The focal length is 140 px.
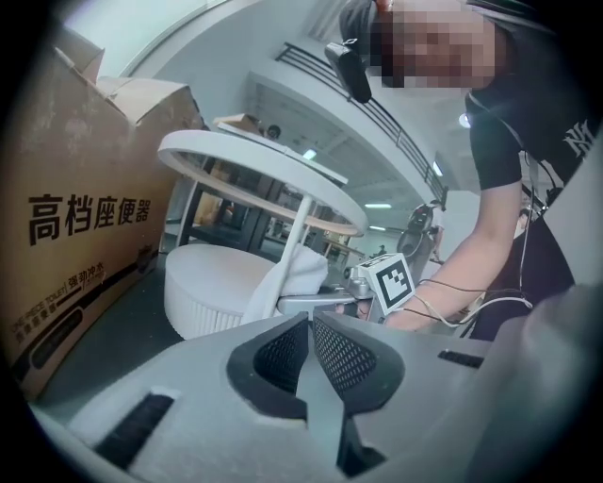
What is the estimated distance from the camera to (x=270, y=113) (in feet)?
8.46

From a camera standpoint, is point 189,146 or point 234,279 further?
point 234,279

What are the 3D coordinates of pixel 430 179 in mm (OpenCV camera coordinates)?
(3832, -1957, 3415)

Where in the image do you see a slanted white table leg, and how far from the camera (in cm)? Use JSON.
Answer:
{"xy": [300, 230], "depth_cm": 17.2}

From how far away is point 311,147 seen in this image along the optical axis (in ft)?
11.38

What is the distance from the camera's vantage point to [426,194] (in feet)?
10.20

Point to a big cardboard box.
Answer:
(85,236)

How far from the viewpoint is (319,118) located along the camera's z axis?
7.768 feet

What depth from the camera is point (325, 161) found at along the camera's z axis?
12.714 ft

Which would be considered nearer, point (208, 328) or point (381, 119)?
point (208, 328)

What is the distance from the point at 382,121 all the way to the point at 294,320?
4.00 metres

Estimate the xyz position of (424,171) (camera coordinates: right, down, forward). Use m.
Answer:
(3.443, -2.093, 3.229)

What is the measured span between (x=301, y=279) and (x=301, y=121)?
3646 mm

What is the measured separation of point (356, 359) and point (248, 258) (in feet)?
1.96

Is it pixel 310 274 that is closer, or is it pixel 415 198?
pixel 310 274

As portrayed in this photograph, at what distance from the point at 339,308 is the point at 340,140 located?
11.771 ft

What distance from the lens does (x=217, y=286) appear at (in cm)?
28.8

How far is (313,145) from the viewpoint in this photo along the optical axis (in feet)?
11.03

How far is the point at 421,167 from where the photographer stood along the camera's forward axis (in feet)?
10.34
